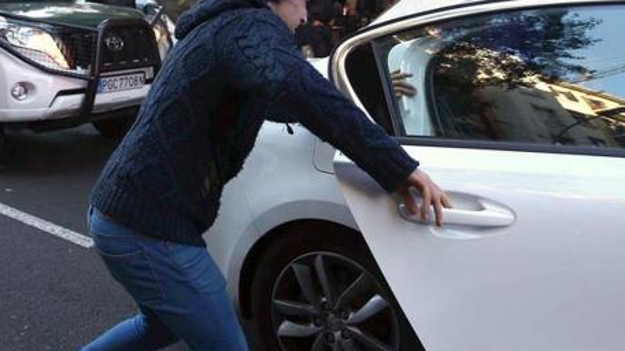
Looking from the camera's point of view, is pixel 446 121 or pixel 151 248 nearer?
pixel 151 248

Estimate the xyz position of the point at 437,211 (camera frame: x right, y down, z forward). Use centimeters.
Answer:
(32, 9, 233)

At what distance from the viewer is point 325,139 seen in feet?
7.13

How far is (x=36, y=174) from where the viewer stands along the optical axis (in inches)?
278

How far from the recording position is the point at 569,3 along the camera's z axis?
2.64 meters

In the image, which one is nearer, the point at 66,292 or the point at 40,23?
the point at 66,292

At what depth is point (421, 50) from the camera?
115 inches

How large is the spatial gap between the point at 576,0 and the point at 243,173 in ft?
4.17

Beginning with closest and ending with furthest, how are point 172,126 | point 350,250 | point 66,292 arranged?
point 172,126 < point 350,250 < point 66,292

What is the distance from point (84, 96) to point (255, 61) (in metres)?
5.20

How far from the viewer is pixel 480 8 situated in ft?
9.14

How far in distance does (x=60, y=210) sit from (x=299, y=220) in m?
3.31

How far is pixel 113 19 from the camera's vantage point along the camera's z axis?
717 cm

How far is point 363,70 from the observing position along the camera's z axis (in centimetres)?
300

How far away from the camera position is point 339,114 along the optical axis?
2122mm

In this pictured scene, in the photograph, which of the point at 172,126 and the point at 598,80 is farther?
the point at 598,80

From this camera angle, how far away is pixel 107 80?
7092 mm

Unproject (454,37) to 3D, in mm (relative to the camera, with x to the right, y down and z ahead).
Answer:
(445, -432, 2862)

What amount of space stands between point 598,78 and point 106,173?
1.39 m

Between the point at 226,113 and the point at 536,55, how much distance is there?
3.32 feet

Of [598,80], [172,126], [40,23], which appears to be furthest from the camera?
[40,23]

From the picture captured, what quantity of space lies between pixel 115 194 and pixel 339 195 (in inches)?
34.9

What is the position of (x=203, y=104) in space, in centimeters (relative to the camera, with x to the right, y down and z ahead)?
(-26, -17, 217)
